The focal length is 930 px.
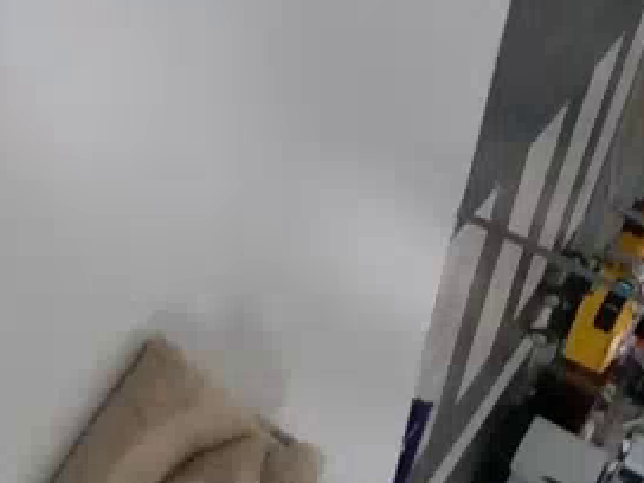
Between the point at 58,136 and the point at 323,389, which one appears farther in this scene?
the point at 323,389

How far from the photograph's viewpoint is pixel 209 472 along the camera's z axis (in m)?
0.420

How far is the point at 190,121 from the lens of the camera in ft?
1.210

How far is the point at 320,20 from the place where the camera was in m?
0.423

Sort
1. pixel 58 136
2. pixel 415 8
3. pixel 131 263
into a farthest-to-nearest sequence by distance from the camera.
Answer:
pixel 415 8 > pixel 131 263 > pixel 58 136

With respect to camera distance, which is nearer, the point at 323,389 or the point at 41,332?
the point at 41,332

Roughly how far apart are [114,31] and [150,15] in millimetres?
17

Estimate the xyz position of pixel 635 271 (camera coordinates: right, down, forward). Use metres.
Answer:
(2.984, 0.281, 8.754)

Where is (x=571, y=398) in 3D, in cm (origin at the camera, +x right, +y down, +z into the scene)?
(254.0, 159.9, 942.2)

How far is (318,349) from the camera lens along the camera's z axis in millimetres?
627

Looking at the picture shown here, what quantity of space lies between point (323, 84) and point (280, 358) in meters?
0.193

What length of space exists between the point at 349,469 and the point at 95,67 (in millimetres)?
602

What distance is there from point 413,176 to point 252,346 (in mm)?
179

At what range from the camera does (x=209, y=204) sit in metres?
0.412

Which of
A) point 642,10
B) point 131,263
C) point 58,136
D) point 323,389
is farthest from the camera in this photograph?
point 642,10

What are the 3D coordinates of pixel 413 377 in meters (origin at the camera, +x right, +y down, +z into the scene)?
(0.087, 0.129, 0.886)

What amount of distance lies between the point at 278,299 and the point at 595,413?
9350 millimetres

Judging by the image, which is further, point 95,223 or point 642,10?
point 642,10

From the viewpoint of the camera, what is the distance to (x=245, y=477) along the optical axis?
42.3 centimetres

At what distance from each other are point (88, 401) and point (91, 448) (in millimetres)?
20

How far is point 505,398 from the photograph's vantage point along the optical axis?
814.8cm

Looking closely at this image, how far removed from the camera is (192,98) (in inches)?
14.27

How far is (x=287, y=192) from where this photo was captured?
477 mm
